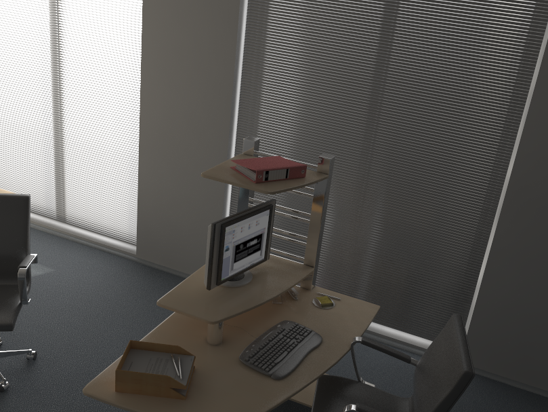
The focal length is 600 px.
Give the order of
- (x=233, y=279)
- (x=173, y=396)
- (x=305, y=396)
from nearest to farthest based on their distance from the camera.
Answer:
1. (x=173, y=396)
2. (x=233, y=279)
3. (x=305, y=396)

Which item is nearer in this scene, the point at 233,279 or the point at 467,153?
the point at 233,279

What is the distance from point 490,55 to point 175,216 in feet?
8.83

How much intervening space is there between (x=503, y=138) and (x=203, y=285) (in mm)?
2103

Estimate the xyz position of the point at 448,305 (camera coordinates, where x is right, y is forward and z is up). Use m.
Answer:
(1.25, 4.28, -0.72)

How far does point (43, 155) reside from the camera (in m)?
5.45

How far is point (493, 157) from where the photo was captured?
3.85 m

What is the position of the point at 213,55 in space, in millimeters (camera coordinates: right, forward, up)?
(-441, 4373, 1083)

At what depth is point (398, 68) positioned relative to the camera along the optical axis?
3.93m

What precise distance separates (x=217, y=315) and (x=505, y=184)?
2164mm

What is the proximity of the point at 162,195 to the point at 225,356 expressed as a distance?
2.27 meters

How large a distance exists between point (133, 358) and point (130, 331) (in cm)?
162

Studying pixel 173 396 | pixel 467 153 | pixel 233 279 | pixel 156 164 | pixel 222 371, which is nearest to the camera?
pixel 173 396

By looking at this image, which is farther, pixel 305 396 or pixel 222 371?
pixel 305 396

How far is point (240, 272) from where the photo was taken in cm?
326

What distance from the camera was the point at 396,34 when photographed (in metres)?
3.87

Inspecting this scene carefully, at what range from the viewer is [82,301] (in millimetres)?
4575

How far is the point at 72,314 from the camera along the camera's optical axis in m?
4.40

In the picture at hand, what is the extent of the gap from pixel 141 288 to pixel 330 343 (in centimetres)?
219

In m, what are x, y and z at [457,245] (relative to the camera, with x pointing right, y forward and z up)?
(1.27, 4.12, -0.27)

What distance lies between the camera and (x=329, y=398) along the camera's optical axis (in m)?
3.00

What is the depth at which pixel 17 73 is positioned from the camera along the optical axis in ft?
17.2

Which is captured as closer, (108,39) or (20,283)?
(20,283)
